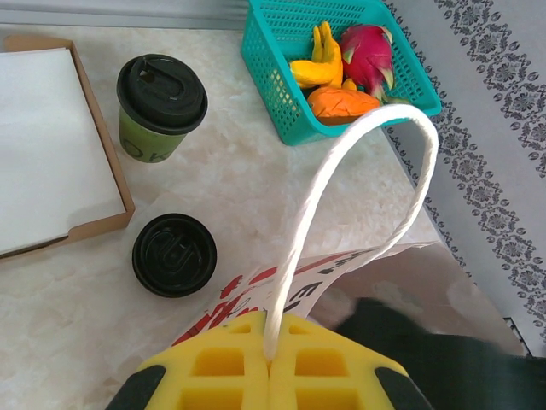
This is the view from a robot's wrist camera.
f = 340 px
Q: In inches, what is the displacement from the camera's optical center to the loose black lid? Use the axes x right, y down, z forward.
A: (-4.1, 2.1, 14.7)
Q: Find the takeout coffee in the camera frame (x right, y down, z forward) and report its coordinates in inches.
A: (-3.9, -3.7, 12.4)
